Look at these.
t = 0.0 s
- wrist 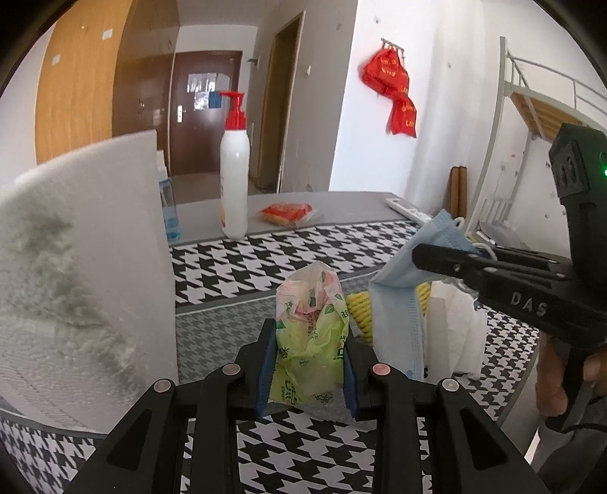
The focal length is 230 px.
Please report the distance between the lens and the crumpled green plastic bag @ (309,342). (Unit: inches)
4.1

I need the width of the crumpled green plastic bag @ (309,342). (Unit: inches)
1.3

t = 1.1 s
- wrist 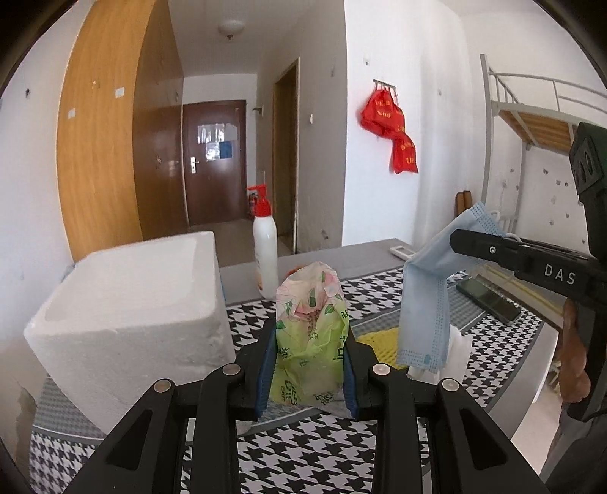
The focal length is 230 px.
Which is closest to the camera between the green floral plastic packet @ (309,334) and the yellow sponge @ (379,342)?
green floral plastic packet

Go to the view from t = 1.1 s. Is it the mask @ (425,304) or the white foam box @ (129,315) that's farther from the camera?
mask

